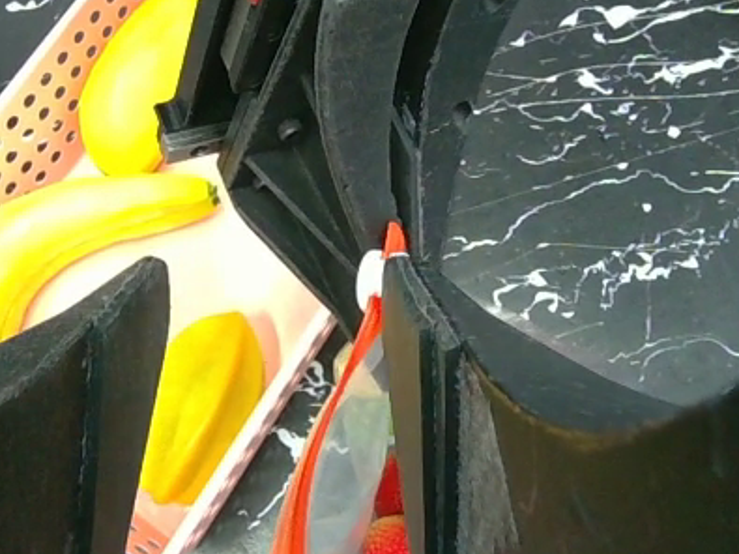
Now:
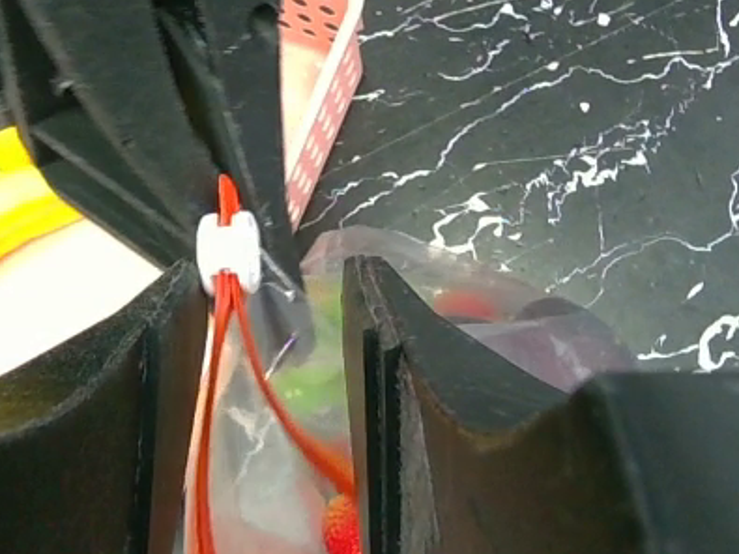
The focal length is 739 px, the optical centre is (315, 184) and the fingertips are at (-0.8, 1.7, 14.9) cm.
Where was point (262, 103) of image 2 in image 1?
[443, 176]
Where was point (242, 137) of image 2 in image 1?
[423, 198]
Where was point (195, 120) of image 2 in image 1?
[393, 178]
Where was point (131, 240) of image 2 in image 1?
[293, 262]
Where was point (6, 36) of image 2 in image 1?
[271, 88]
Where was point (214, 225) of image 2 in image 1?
[376, 259]
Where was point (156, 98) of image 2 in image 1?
[374, 156]
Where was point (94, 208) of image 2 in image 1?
[266, 230]
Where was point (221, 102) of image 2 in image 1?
[418, 168]
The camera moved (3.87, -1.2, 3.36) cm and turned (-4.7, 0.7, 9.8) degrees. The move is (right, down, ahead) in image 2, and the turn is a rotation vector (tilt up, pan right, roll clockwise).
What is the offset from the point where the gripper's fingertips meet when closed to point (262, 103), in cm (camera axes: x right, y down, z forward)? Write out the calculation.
Match in image 1: (443, 176)
Lens distortion: small
Corrected for the turn = (443, 176) rotated by (4.7, -0.7, -9.8) degrees = (426, 95)
Parallax in x = 426 − 262 = 164 px
Pixels from centre = 426 − 315 = 111 px
Depth = (focal length × move right − pixels from centre × move ahead) ÷ parallax = (739 × 3.87 − 111 × 3.36) ÷ 164 = (2859.93 − 372.96) ÷ 164 = 2486.97 ÷ 164 = 15.2 cm
Right of the camera = (x − centre x) × depth ÷ focal length = (262 − 315) × 15.2 ÷ 739 = -1.1 cm
Down from the camera = (y − centre y) × depth ÷ focal length = (103 − 184) × 15.2 ÷ 739 = -1.7 cm
Offset = (right, down, depth) − fingertips = (-1.1, -1.7, 15.2) − (-0.8, 1.7, 14.9) = (-0.3, -3.4, 0.3) cm
Would the fingertips close on that exact spot? no
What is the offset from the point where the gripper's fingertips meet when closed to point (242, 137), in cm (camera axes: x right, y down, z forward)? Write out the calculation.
Match in image 1: (423, 198)
Lens distortion: small
Corrected for the turn = (423, 198) rotated by (4.7, -0.7, -9.8) degrees = (410, 120)
Parallax in x = 410 − 242 = 168 px
Pixels from centre = 410 − 315 = 95 px
Depth = (focal length × move right − pixels from centre × move ahead) ÷ parallax = (739 × 3.87 − 95 × 3.36) ÷ 168 = (2859.93 − 319.2) ÷ 168 = 2540.73 ÷ 168 = 15.1 cm
Right of the camera = (x − centre x) × depth ÷ focal length = (242 − 315) × 15.1 ÷ 739 = -1.5 cm
Down from the camera = (y − centre y) × depth ÷ focal length = (137 − 184) × 15.1 ÷ 739 = -1.0 cm
Offset = (right, down, depth) − fingertips = (-1.5, -1.0, 15.1) − (-0.8, 1.7, 14.9) = (-0.7, -2.7, 0.2) cm
Would the fingertips close on that exact spot? no
